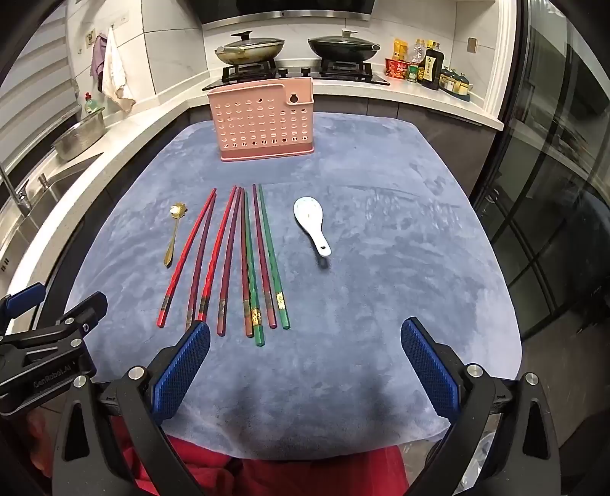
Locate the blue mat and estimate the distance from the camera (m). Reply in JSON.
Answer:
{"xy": [381, 305], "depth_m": 0.240}

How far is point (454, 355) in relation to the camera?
0.242 ft

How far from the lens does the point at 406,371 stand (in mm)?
195

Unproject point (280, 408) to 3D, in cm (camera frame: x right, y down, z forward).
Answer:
(-2.3, 13.6, 17.9)

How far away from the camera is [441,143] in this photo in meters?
0.80

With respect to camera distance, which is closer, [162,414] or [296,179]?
[162,414]

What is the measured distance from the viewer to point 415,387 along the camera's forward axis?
184 millimetres

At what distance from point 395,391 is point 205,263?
0.26m

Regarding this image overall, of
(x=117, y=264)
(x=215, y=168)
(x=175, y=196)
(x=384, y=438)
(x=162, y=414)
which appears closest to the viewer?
(x=162, y=414)

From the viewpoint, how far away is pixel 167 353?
0.08 metres

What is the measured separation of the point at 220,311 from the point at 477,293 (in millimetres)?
308

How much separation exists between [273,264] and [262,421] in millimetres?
171

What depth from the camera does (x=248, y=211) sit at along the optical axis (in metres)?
0.33

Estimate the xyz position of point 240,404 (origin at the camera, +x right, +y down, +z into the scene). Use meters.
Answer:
(-0.061, 0.136, 0.181)

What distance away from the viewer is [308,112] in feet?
1.18

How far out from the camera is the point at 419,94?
678 mm

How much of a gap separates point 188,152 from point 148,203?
0.18 metres
